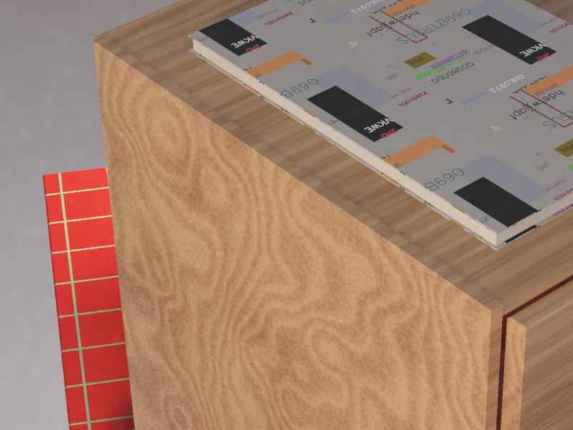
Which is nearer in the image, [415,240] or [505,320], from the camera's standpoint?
[415,240]

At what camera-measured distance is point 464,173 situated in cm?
86.2

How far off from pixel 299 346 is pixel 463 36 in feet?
0.625

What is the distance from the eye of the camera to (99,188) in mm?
2026

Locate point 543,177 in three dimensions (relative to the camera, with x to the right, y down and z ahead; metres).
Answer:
(0.124, -0.018, 0.857)

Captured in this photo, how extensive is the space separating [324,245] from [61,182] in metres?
1.188

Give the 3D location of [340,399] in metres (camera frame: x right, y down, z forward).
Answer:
(0.029, 0.097, 0.935)

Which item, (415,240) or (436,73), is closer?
(415,240)

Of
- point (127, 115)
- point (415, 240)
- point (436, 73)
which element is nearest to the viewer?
point (415, 240)

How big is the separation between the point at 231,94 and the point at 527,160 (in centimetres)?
17.0

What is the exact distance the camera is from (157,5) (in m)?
4.162

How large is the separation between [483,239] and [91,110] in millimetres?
3024

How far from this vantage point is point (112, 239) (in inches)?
76.68

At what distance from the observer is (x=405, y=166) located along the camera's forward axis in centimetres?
86.8

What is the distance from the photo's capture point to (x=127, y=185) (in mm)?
1033

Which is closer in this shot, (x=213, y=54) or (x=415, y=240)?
(x=415, y=240)

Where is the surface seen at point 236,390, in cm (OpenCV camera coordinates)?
(-2.9, 10.2, 102.8)

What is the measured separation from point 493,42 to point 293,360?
0.204 m

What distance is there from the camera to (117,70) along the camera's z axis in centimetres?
98.5

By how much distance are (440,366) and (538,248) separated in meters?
0.074

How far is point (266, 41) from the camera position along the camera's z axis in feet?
3.175

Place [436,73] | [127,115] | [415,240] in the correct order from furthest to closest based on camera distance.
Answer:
[127,115] → [436,73] → [415,240]

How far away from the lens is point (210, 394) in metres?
1.058
